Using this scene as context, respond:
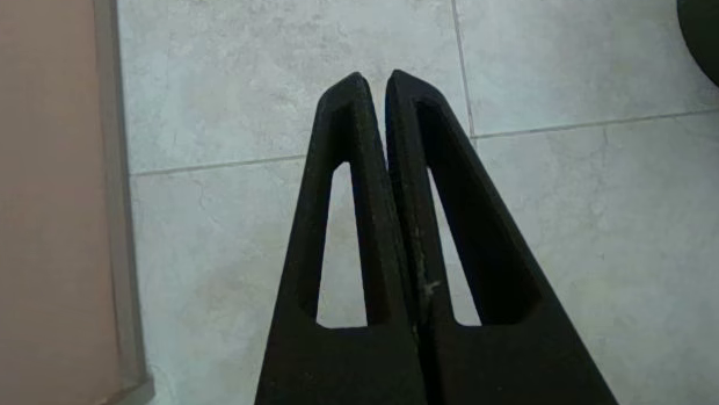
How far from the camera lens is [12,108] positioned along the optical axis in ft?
1.377

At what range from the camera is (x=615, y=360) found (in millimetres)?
654

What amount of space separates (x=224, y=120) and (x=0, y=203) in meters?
0.269

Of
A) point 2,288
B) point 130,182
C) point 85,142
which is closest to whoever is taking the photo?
point 2,288

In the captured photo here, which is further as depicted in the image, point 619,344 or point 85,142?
point 619,344

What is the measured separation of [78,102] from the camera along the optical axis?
53.9 centimetres

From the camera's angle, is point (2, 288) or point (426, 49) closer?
point (2, 288)

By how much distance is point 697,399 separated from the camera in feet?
2.141

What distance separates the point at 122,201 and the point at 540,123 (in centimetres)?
36.7

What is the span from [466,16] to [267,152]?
0.217 metres

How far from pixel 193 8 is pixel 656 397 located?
517mm

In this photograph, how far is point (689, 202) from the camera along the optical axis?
0.662 meters

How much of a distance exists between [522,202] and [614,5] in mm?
199

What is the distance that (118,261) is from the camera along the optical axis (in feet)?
2.024

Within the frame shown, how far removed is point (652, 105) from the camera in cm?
66.7

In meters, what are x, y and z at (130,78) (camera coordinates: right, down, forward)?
(-0.202, -0.110, 0.640)

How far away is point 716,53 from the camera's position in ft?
2.112

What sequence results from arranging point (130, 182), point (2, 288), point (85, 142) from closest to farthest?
point (2, 288)
point (85, 142)
point (130, 182)

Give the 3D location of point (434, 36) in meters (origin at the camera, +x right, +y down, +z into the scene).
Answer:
(0.066, -0.150, 0.665)

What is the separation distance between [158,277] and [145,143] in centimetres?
11.6

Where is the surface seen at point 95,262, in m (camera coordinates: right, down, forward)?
(-0.201, 0.045, 0.564)

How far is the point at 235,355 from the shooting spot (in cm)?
63.8
